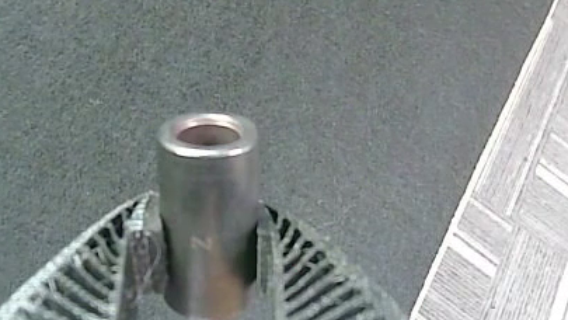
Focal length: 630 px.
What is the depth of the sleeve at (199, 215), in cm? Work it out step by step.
Actual size: about 1.8 cm
Edge pixels: (161, 217), (258, 214)
Apparent size = sqrt((258 - 161)^2 + (217 - 214)^2) = 97 px
Depth = focal length * actual size / apparent size = 630 * 1.8 / 97 = 11.7 cm
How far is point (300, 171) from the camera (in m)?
0.23
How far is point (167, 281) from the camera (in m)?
0.12
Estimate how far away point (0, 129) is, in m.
0.21
